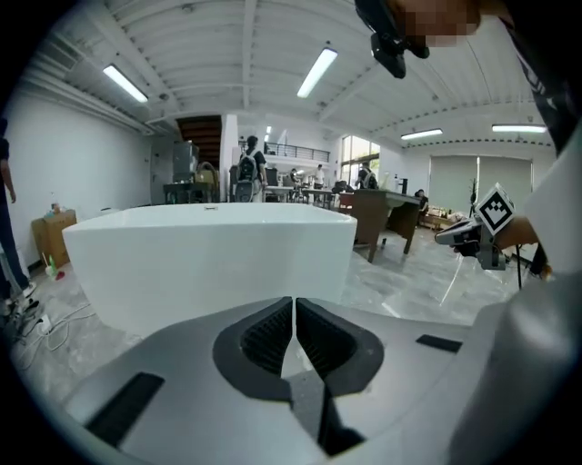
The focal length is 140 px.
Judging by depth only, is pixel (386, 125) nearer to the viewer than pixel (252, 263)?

No

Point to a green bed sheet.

There isn't a green bed sheet in this view.

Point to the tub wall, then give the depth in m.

(209, 264), 0.36 metres

